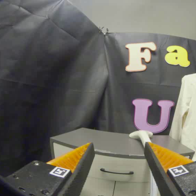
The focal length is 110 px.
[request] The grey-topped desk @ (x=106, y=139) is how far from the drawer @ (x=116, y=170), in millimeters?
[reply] about 167 mm
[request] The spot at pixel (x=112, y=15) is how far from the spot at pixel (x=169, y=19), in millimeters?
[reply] about 1185 mm
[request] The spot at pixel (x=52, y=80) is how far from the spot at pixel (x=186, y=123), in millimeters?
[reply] about 674 mm
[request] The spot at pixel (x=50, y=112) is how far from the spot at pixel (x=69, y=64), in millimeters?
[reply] about 325 mm
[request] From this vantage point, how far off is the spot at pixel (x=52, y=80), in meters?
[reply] about 0.535 m
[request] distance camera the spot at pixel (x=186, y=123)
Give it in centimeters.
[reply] about 36.8 cm
